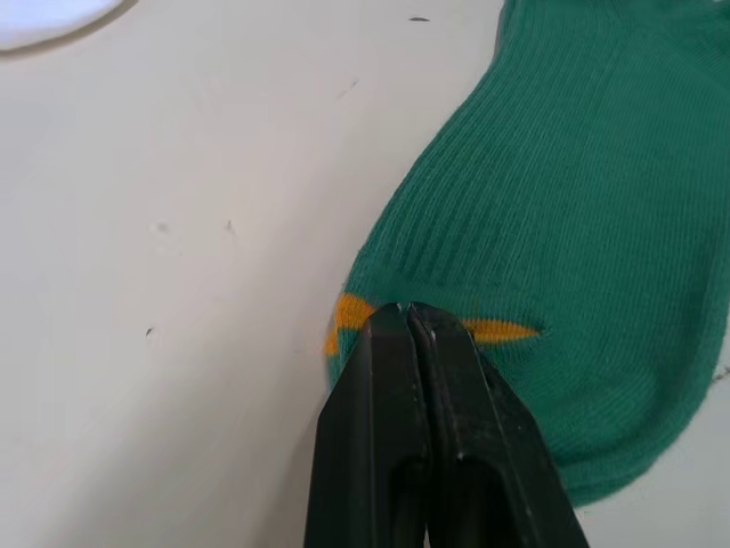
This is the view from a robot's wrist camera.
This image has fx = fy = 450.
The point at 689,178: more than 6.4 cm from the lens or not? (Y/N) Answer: Y.
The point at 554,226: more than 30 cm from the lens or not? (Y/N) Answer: N.
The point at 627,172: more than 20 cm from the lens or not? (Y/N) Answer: N.
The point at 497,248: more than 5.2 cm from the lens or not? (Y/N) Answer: Y.
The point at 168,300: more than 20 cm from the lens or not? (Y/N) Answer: N.
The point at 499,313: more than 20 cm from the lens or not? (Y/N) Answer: N.
